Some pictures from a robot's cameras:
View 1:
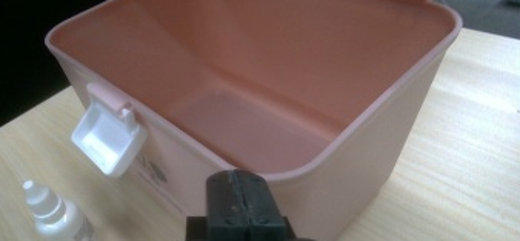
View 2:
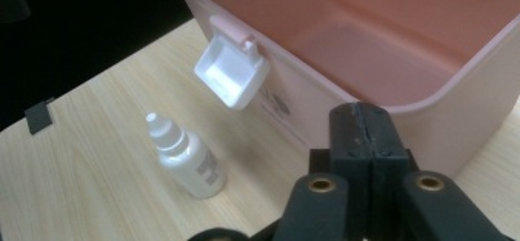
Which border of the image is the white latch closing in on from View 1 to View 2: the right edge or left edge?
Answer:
right edge
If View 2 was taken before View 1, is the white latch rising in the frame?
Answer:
no
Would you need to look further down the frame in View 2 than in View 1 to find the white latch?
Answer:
no
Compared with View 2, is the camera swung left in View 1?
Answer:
no
